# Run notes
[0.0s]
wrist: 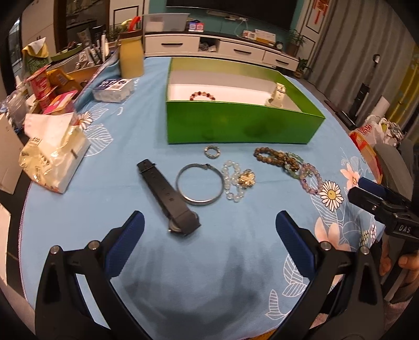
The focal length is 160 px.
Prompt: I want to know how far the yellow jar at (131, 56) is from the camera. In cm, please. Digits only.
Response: 30.7

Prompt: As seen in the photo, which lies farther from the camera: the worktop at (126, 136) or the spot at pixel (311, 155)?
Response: spot at pixel (311, 155)

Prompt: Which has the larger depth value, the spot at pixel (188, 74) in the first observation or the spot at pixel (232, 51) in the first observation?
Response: spot at pixel (232, 51) in the first observation

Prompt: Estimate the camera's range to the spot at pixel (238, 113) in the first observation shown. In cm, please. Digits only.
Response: 20.5

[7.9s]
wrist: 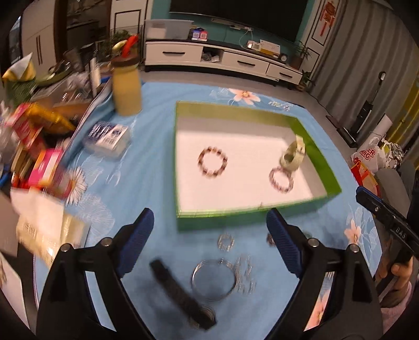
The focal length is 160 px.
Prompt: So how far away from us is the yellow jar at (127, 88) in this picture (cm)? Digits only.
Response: 28.0

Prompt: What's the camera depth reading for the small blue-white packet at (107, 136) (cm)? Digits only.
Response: 23.9

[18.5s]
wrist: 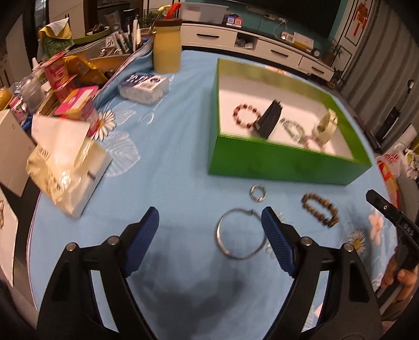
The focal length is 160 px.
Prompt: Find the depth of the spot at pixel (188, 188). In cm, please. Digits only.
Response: 18.6

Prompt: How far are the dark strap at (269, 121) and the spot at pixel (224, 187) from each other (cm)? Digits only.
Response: 12.4

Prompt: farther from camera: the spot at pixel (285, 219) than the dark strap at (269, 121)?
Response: No.

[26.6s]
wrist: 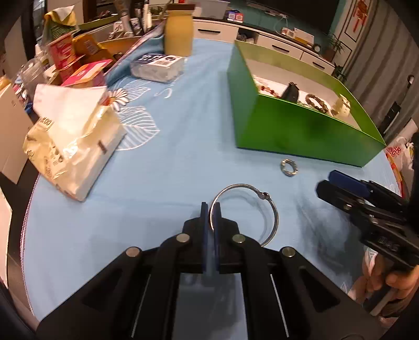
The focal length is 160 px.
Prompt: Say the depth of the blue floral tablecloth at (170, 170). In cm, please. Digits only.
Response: 15.4

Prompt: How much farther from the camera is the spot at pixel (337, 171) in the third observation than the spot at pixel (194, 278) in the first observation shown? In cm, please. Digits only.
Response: 5.0

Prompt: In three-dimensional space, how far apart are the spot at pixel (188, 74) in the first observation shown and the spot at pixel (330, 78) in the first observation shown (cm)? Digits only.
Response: 261.7

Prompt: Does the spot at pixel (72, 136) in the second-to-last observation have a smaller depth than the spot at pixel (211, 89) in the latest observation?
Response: Yes.

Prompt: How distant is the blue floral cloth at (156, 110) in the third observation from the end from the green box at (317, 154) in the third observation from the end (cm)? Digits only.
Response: 37.1

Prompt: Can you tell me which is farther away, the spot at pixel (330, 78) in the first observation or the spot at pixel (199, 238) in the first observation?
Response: spot at pixel (330, 78) in the first observation

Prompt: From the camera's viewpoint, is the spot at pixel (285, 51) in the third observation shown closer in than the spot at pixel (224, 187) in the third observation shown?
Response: No.

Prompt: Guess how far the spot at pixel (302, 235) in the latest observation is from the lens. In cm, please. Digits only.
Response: 13.5

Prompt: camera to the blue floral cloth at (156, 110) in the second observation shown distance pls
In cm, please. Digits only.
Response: 35.6

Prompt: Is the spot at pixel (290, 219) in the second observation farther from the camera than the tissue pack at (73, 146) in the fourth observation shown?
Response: Yes.

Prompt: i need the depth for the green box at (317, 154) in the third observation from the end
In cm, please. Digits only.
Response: 26.9

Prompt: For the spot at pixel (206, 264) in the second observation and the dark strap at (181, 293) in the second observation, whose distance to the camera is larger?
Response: spot at pixel (206, 264) in the second observation

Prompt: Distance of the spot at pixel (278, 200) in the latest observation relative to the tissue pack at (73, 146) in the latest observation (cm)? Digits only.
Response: 20.1

